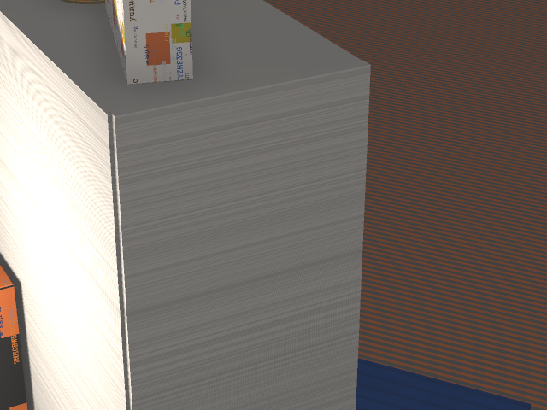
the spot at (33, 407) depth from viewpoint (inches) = 55.9
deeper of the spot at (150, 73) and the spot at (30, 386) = spot at (30, 386)
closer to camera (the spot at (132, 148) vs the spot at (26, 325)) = spot at (132, 148)
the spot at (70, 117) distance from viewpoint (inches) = 41.1
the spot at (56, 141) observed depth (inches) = 43.1
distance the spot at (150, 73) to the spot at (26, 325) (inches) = 18.2
